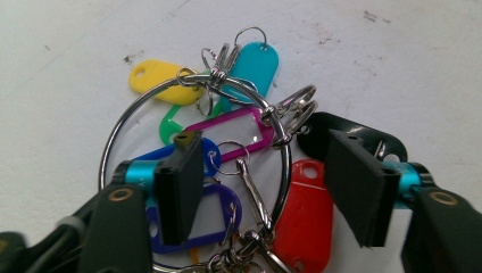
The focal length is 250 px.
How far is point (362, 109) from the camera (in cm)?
12.3
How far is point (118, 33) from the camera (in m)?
0.155
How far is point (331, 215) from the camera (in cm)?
10.1
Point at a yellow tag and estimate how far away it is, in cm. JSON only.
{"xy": [152, 71], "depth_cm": 13.8}
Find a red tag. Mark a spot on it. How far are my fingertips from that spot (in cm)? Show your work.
Where the fingertips would meet: at (262, 152), depth ~ 11.4 cm
Red tag: at (301, 243), depth ~ 9.7 cm
Forward = object depth - fingertip depth = 9.7 - 11.4 = -1.7 cm
Right of the fingertips ~ 1.4 cm
Down from the fingertips ~ 3.5 cm
Straight-line distance = sqrt(forward**2 + right**2 + down**2) = sqrt((-1.7)**2 + 1.4**2 + 3.5**2) = 4.1 cm
